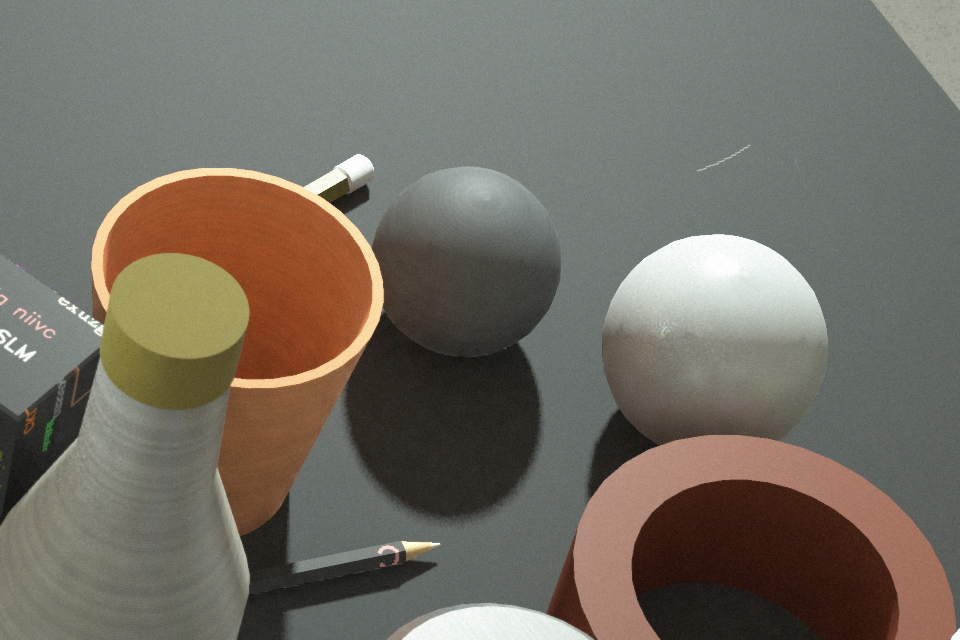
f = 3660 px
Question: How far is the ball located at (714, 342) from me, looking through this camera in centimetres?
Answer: approximately 104.6 cm

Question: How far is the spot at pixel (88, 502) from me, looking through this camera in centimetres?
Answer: approximately 81.1 cm

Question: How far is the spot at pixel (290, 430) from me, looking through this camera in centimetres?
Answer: approximately 99.4 cm

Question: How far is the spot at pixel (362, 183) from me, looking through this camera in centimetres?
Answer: approximately 113.4 cm

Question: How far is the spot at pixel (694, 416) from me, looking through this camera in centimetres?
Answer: approximately 105.3 cm

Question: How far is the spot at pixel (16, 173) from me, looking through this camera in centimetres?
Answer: approximately 111.3 cm

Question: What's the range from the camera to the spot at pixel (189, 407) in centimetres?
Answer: approximately 78.3 cm

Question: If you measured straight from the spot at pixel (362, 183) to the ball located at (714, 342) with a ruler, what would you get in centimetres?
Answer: approximately 14.5 cm

